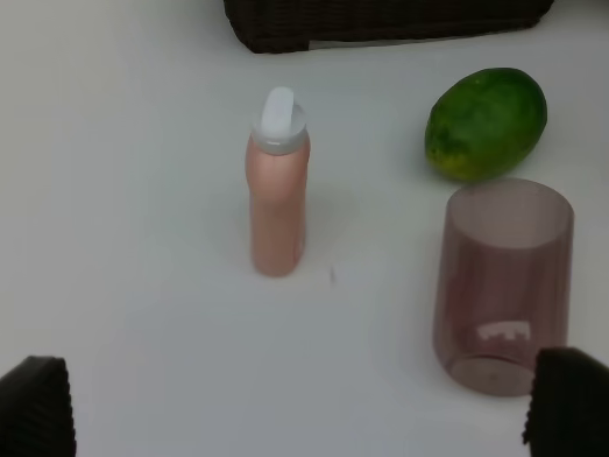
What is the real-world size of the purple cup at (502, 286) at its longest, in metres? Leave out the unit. 0.11
